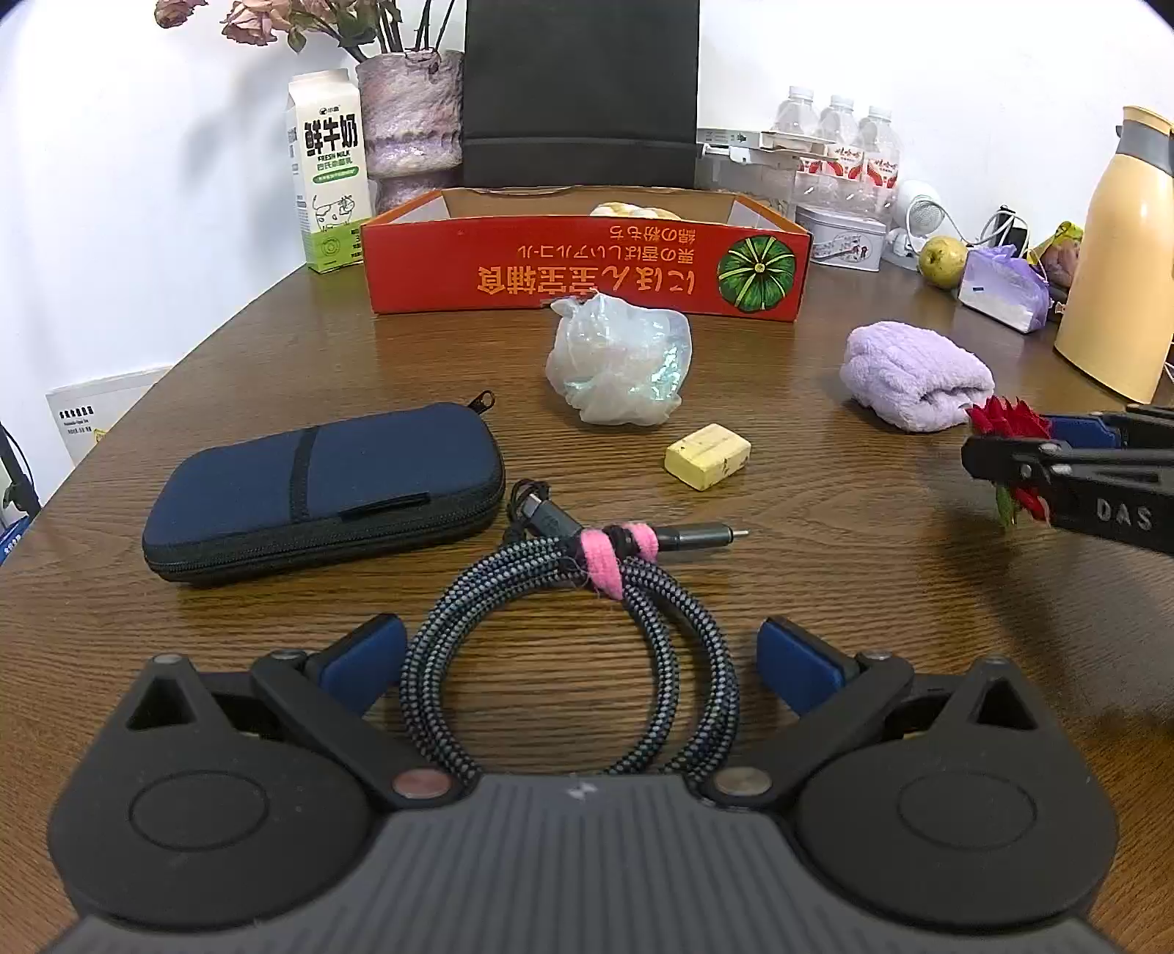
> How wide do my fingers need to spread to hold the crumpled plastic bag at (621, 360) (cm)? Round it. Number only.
6
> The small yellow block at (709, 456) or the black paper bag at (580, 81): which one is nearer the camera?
small yellow block
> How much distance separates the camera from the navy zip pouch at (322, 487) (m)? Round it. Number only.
0.17
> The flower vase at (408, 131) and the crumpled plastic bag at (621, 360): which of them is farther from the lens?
flower vase
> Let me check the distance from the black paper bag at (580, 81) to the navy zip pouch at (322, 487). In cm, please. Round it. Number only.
53
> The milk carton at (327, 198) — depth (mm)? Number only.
471
